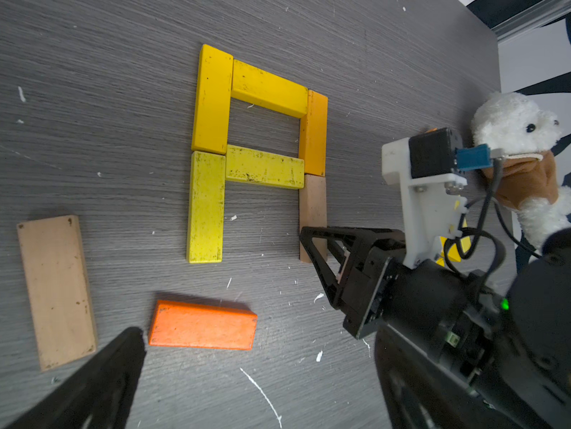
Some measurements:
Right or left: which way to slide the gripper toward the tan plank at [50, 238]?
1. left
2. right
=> 1
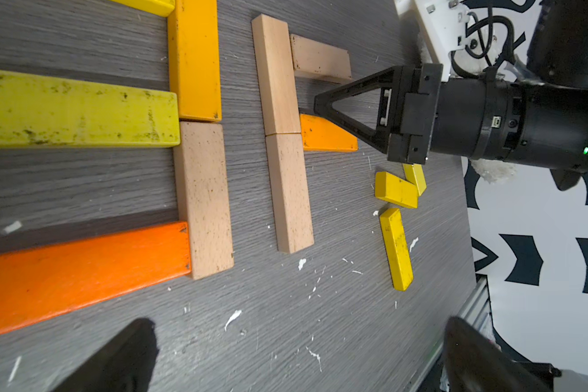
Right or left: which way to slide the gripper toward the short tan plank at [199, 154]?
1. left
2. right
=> 1
